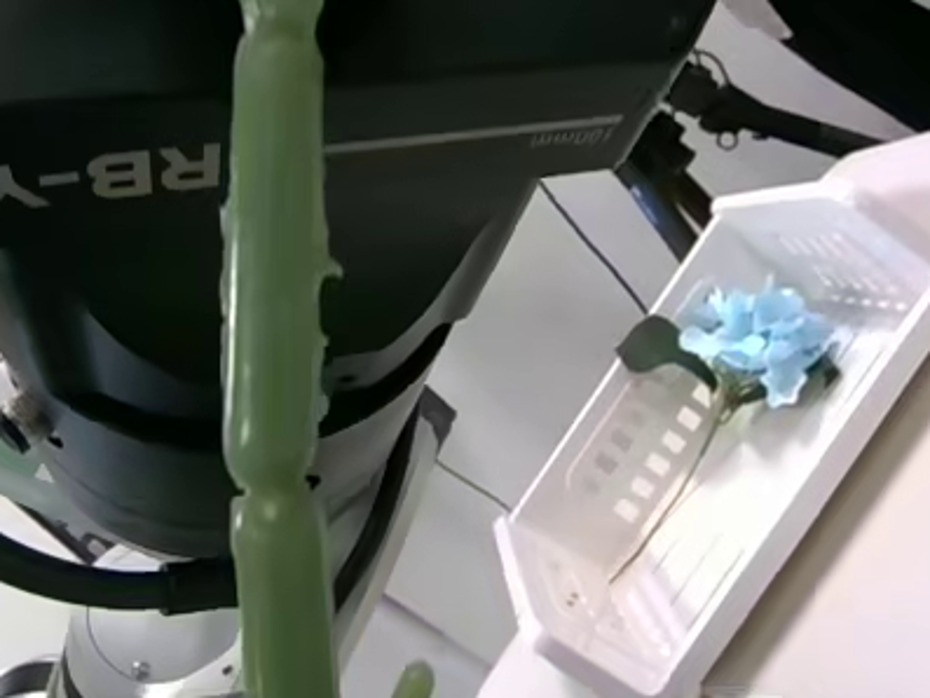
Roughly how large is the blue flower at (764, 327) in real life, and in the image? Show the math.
True size: about 8.7 cm
Opposite edges: (729, 380), (791, 289)
Size in pixels = sqrt((791 - 729)^2 + (380 - 289)^2) = 110 px
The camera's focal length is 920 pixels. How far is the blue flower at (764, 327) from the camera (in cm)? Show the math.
Depth = focal length * true size / size in pixels = 920 * 8.7 / 110 = 72.8 cm
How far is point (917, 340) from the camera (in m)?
0.569
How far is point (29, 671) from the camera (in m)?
0.400
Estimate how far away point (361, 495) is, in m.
0.214
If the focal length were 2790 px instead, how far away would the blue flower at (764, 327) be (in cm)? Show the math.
Depth = focal length * true size / size in pixels = 2790 * 8.7 / 110 = 220.7 cm
